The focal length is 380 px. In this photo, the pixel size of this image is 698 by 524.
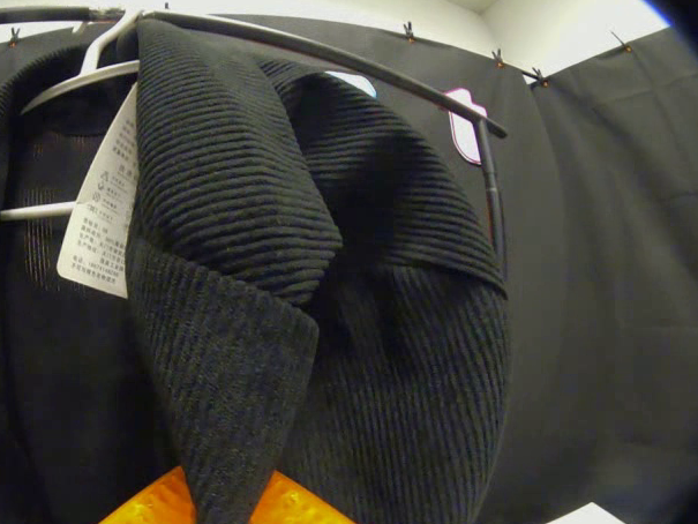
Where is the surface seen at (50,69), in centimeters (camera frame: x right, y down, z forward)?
(-18.7, -16.3, 16.1)

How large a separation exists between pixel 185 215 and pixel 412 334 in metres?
0.09

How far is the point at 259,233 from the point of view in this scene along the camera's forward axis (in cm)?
8.8

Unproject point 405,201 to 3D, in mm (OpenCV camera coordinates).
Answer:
(22, -25, 137)

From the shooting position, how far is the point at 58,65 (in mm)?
164

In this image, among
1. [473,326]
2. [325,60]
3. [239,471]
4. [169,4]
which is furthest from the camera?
[169,4]

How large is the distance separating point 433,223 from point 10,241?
234 millimetres

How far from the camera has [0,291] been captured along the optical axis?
0.484 ft

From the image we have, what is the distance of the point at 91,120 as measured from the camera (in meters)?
0.18

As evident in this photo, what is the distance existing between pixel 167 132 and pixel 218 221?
36 millimetres

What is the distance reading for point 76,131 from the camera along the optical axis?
181 mm

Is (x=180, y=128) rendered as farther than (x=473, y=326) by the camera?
No

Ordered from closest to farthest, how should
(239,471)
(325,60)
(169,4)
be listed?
(239,471) → (325,60) → (169,4)

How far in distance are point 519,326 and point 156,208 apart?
1147mm

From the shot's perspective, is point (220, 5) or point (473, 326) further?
point (220, 5)

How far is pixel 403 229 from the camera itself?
0.14 m

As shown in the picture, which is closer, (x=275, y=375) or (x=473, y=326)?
(x=275, y=375)

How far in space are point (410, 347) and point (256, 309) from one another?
0.211ft

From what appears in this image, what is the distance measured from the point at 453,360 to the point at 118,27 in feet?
1.01

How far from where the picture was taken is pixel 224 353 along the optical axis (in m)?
0.08

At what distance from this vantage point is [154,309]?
8.7cm

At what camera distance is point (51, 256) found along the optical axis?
0.16 metres

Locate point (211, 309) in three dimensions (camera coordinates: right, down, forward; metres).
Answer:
(-0.033, 0.013, 0.084)
